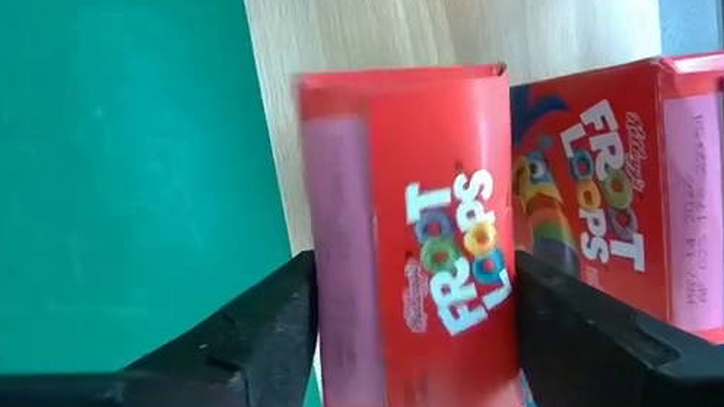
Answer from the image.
Let me know the depth of the spot at pixel (187, 72). No need to be exact. Spell it out.
Answer:
thirty-three centimetres
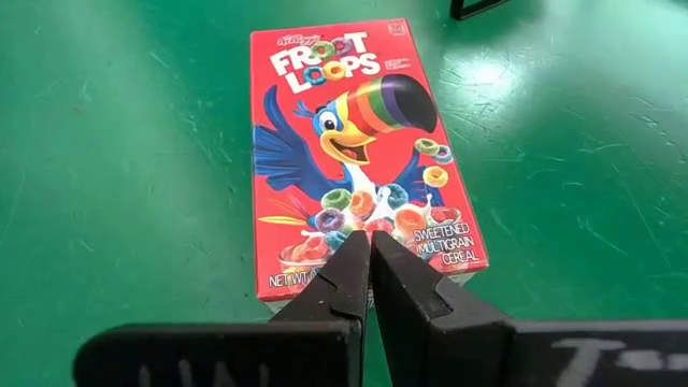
Let me know the depth of the spot at pixel (210, 285). No need to be exact. Spell it out.
Answer:
sixteen centimetres
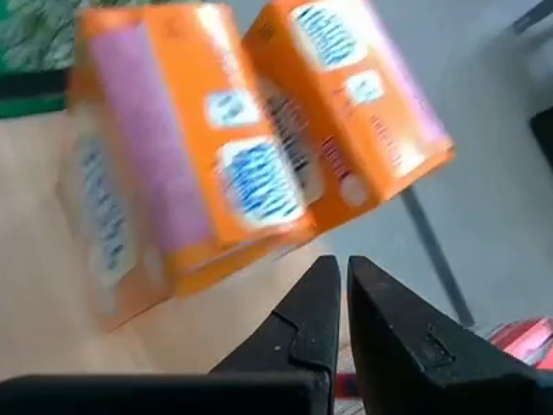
Let me know the depth of the spot at pixel (476, 123). No need to be exact. Spell it out.
Answer:
two hundred centimetres
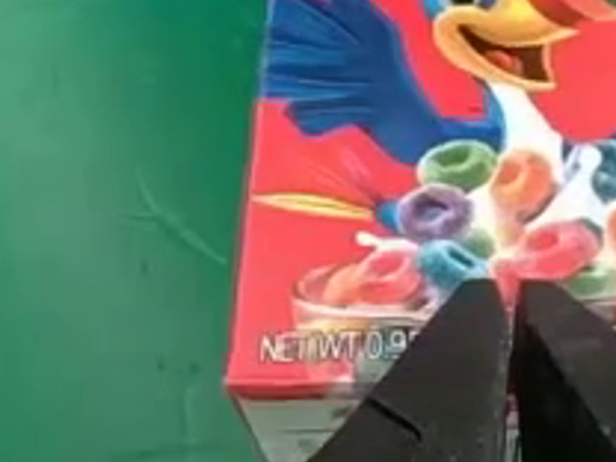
Let me know the depth of the spot at pixel (487, 448). No need to be exact. Spell it out.
Answer:
seven centimetres
